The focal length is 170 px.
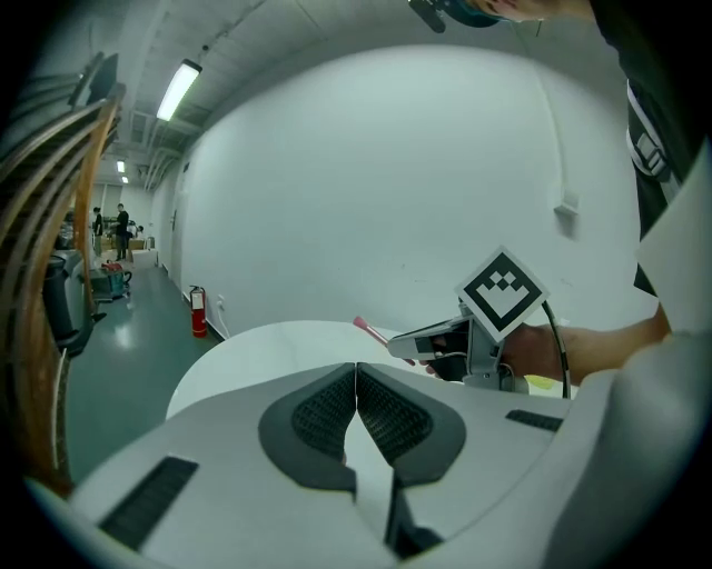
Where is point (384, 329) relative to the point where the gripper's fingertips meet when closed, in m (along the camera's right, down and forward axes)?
(0.090, 0.112, 0.444)

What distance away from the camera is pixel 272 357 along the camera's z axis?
317 mm

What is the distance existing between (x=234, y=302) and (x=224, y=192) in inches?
34.05

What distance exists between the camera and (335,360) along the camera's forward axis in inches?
14.07

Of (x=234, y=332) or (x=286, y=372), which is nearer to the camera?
(x=286, y=372)

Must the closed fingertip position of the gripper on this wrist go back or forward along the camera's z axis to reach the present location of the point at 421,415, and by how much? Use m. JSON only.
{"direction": "back", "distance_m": 0.054}

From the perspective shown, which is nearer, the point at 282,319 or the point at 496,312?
the point at 496,312

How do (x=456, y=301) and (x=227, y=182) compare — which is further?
(x=227, y=182)

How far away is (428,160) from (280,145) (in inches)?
32.29

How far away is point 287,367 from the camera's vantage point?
0.302 m

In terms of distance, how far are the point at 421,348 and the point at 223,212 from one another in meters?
1.510

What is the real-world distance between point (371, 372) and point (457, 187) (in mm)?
632

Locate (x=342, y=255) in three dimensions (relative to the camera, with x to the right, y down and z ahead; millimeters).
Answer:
(-53, -104, 669)

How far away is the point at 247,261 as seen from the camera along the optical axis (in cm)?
93.4

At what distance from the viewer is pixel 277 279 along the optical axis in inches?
32.73

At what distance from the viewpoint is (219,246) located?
108.0cm

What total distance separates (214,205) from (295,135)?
38.04 inches

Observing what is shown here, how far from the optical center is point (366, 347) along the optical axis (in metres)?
0.436

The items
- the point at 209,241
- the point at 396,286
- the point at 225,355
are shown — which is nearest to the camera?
the point at 225,355

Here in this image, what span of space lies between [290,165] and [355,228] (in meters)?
0.532

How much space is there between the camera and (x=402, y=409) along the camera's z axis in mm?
65

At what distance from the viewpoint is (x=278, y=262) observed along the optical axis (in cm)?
81.7

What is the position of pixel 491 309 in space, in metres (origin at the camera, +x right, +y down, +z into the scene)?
(0.119, 0.025, 0.124)

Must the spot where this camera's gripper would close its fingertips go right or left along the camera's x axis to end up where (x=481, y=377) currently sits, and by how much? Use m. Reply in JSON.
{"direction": "right", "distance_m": 0.121}

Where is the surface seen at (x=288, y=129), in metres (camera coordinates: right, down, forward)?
(-0.384, -0.878, 0.739)

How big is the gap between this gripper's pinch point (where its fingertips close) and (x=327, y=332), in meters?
0.385

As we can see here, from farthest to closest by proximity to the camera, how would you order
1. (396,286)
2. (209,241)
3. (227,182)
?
(209,241), (227,182), (396,286)
